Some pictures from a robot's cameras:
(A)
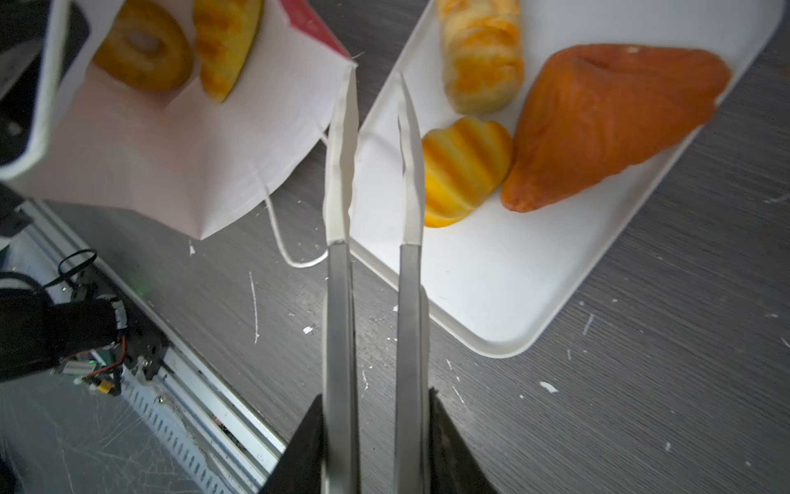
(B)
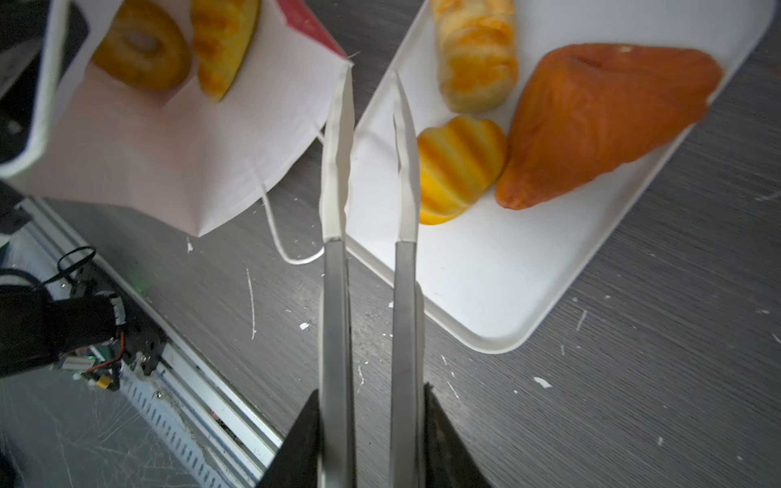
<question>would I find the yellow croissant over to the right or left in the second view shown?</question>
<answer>left</answer>
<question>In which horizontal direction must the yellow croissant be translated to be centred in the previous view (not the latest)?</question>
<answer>right</answer>
